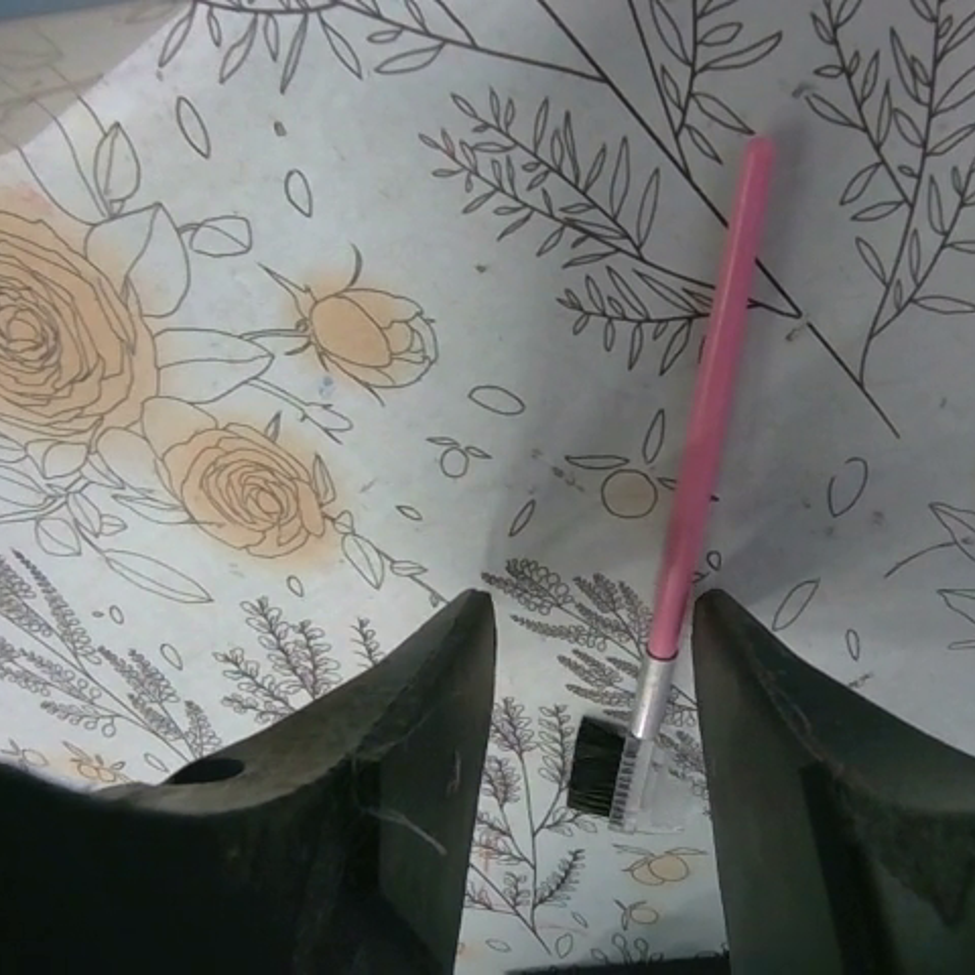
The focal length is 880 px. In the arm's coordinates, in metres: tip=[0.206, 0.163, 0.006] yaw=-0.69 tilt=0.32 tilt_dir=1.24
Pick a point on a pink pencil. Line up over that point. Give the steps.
Pink pencil: at (711, 401)
Going straight down, the gripper lands at: (595, 592)
Offset right in the image ~ 0.018 m
Offset up in the image ~ 0.038 m
Image right, in the arm's axes = (cos(yaw), sin(yaw)) = (cos(-0.69), sin(-0.69)) = (0.771, -0.637)
Image up, in the arm's axes = (-sin(yaw), cos(yaw)) = (0.637, 0.771)
Move = offset right * image right + offset up * image up = 0.018 * (0.771, -0.637) + 0.038 * (0.637, 0.771) = (0.038, 0.018) m
New position = tip + move = (0.206, 0.163) + (0.038, 0.018) = (0.244, 0.181) m
Length of the move = sqrt(0.038**2 + 0.018**2) = 0.042 m
Lined up to begin with (within 0.02 m)? 0.042 >= 0.02, so no
